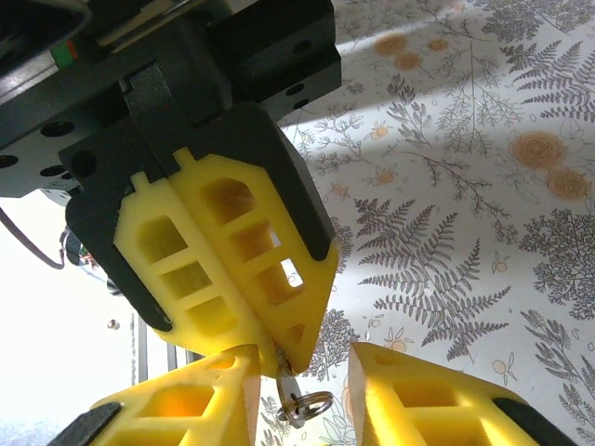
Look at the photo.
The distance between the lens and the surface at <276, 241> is 0.09 meters.
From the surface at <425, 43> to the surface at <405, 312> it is 0.32 meters.
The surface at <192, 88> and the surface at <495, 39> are 0.43 meters apart.
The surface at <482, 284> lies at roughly 0.27 meters from the camera.
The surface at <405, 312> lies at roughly 0.28 meters from the camera.
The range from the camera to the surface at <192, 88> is 0.07 meters.
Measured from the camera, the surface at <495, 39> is 0.39 meters away.
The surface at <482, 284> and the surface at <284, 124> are 0.27 meters apart.
